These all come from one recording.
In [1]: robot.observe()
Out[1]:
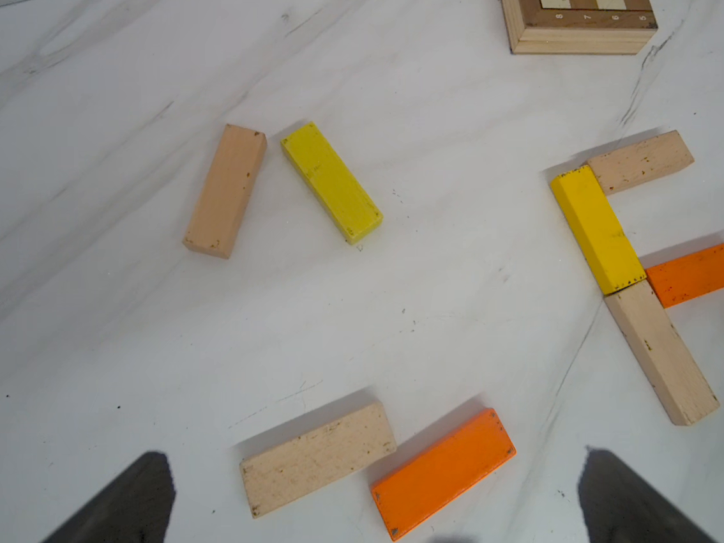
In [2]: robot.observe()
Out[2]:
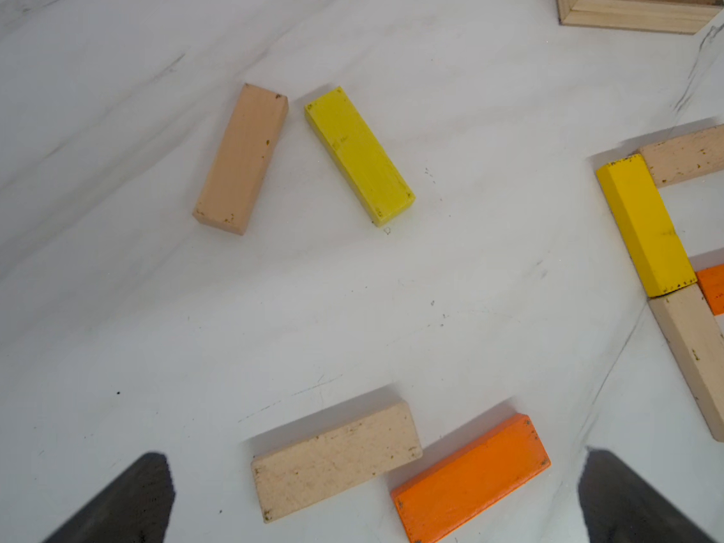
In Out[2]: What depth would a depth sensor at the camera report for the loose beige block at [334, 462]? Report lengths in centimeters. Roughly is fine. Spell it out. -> Twenty-three centimetres
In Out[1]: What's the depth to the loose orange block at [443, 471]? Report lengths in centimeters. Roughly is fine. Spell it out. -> Twenty-six centimetres
